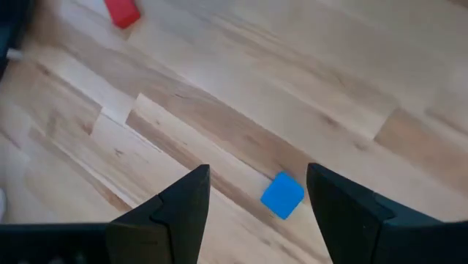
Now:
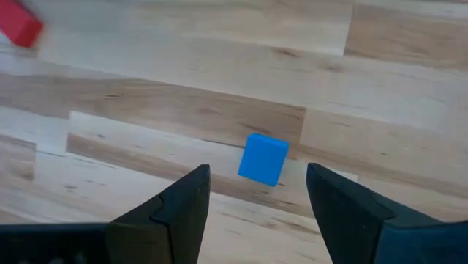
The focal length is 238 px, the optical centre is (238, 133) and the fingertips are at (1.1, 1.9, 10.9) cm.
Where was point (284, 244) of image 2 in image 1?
[271, 259]
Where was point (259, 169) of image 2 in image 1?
[277, 202]
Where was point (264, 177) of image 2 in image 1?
[279, 210]
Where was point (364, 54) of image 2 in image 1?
[389, 147]
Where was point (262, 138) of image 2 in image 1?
[288, 179]
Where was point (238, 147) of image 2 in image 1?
[267, 177]
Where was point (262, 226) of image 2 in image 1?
[261, 240]
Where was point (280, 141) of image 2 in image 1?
[301, 188]
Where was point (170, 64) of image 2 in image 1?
[234, 91]
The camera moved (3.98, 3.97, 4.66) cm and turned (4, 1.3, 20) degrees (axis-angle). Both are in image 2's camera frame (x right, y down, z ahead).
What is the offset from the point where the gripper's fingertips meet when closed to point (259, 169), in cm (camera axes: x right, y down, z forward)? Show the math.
In image 1: (277, 202)
Lens distortion: small
Without the rotation = (277, 202) rotated by (-4, -1.3, -20) degrees = (297, 203)
Disparity in x = 297 - 259 = 38 px
Pixels from centre = 297 - 238 = 59 px
Depth = (focal length * move right - pixels from centre * move ahead) / disparity = (238 * 3.98 - 59 * 4.66) / 38 = (947.24 - 274.94) / 38 = 672.3 / 38 = 17.7 cm
Right of the camera = (x - centre x) * depth / focal length = (259 - 238) * 17.7 / 238 = 1.6 cm
Down from the camera = (y - centre y) * depth / focal length = (169 - 133) * 17.7 / 238 = 2.7 cm
From the fingertips = (right, down, depth) - fingertips = (1.6, 2.7, 17.7) - (1.1, 1.9, 10.9) = (0.5, 0.8, 6.8) cm
Between the fingers? no
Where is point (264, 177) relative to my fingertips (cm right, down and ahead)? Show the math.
In image 1: (279, 210)
Lens distortion: small
Without the rotation = (279, 210) rotated by (-4, -1.3, -20) degrees = (302, 210)
Disparity in x = 302 - 264 = 38 px
Pixels from centre = 302 - 238 = 64 px
Depth = (focal length * move right - pixels from centre * move ahead) / disparity = (238 * 3.98 - 64 * 4.66) / 38 = (947.24 - 298.24) / 38 = 649 / 38 = 17.1 cm
Right of the camera = (x - centre x) * depth / focal length = (264 - 238) * 17.1 / 238 = 1.9 cm
Down from the camera = (y - centre y) * depth / focal length = (177 - 133) * 17.1 / 238 = 3.2 cm
From the fingertips = (right, down, depth) - fingertips = (1.9, 3.2, 17.1) - (1.1, 1.9, 10.9) = (0.8, 1.3, 6.2) cm
Between the fingers? no
